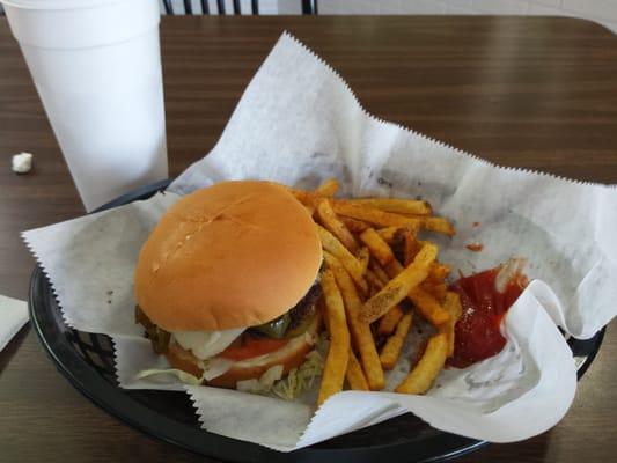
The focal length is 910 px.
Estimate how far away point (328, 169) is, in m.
0.607
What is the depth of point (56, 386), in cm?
47.0
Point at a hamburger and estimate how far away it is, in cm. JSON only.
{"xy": [232, 284], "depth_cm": 46.5}
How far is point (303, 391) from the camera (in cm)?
49.4
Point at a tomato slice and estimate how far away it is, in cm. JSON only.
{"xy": [252, 347], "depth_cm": 48.5}
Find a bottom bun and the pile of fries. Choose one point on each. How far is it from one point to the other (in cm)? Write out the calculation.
Bottom bun: at (250, 365), depth ≈ 48.7 cm
Pile of fries: at (380, 287), depth ≈ 52.8 cm
Offset across the image ≈ 8.2 cm
Depth offset = 52.8 - 48.7 = 4.1 cm
Straight-line distance = √(offset across the image² + depth offset²) = √(8.2² + 4.1²) = 9.2 cm
